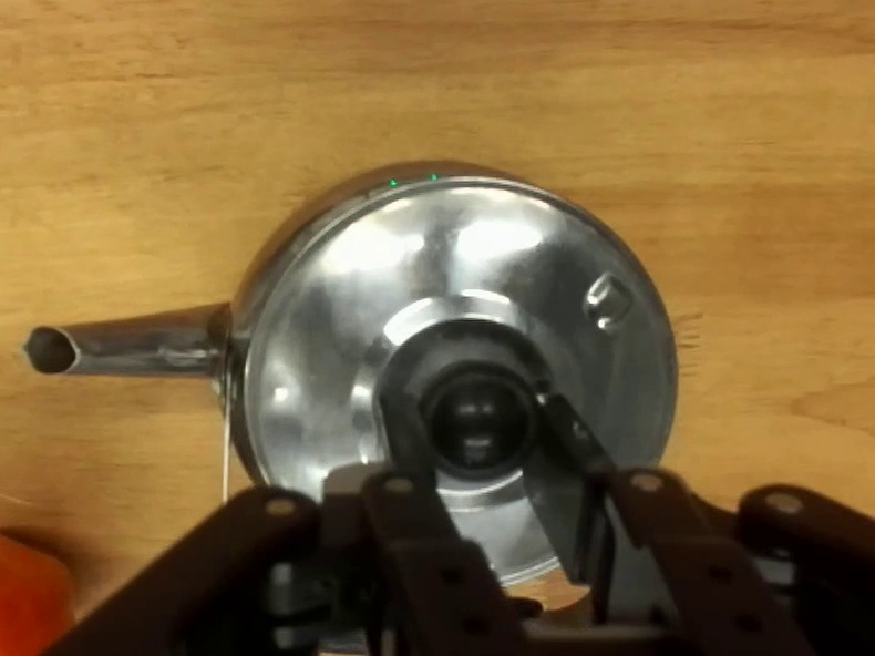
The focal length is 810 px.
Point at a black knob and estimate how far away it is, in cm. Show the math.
Position in the image: (476, 406)
Edges: (470, 369), (491, 474)
Size in pixels = √((491 - 470)² + (474 - 369)²) = 107 px
Actual size ≈ 2.2 cm
Distance = focal length · actual size / size in pixels = 810 · 2.2 / 107 = 16.7 cm
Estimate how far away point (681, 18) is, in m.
0.245
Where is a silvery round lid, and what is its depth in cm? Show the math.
Position in the image: (438, 248)
Edges: (235, 346), (663, 304)
Size in pixels = √((663 - 235)² + (346 - 304)²) = 430 px
Actual size ≈ 9.3 cm
Distance = focal length · actual size / size in pixels = 810 · 9.3 / 430 = 17.5 cm
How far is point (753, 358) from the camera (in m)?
0.273
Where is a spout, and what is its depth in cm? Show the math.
Position in the image: (162, 345)
Edges: (124, 319), (131, 375)
Size in pixels = √((131 - 124)² + (375 - 319)²) = 56 px
Actual size ≈ 1.5 cm
Distance = focal length · actual size / size in pixels = 810 · 1.5 / 56 = 21.7 cm
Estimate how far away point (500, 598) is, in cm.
9.3
